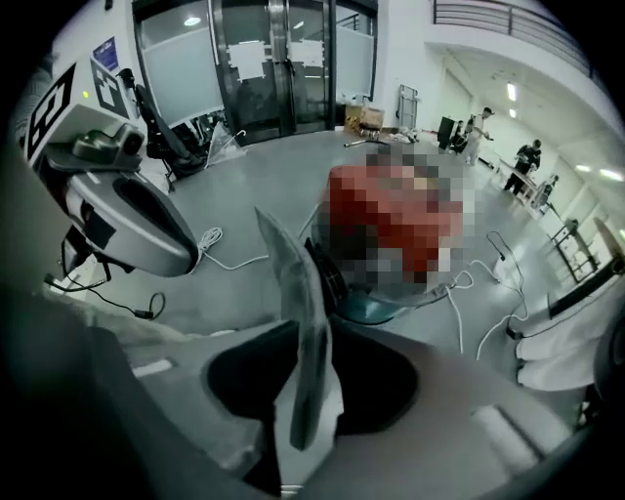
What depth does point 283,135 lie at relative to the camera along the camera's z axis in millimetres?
2004

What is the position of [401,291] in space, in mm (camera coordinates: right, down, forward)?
(118, 57, 175)

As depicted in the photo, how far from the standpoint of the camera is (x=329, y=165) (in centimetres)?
123.6

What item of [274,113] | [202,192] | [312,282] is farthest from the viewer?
[274,113]

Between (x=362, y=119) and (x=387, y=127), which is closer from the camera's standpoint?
(x=362, y=119)

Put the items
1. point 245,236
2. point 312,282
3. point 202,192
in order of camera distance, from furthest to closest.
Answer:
point 202,192
point 245,236
point 312,282

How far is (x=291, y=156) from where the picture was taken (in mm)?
1419

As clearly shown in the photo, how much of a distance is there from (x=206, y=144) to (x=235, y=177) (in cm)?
122.5

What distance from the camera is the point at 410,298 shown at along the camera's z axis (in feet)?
0.601

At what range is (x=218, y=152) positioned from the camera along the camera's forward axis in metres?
1.405

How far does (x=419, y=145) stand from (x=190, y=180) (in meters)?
3.507

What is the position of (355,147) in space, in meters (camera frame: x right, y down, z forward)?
(0.531, -1.256, 1.589)

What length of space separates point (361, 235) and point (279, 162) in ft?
4.866

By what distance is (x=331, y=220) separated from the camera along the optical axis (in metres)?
0.206

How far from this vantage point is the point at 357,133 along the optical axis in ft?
6.631

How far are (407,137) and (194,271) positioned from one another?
3411 millimetres

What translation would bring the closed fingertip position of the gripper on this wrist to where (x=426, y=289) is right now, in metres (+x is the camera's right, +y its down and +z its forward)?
(0.163, 0.003, 0.064)

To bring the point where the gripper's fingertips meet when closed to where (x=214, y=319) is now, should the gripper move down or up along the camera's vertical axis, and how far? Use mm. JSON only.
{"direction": "down", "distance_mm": 224}

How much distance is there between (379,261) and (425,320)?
0.517 metres

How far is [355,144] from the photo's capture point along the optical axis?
168.6cm

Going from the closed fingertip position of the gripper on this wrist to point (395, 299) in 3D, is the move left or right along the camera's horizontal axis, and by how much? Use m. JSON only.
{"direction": "right", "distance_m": 0.120}

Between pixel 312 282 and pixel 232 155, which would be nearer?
pixel 312 282

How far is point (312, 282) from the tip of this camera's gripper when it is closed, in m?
0.035

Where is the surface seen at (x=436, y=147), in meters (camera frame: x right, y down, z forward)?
(2.514, -2.067, 2.134)

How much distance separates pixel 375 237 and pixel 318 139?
2.333 metres

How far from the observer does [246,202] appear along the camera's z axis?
0.929 meters

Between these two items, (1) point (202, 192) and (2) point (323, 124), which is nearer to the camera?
(1) point (202, 192)
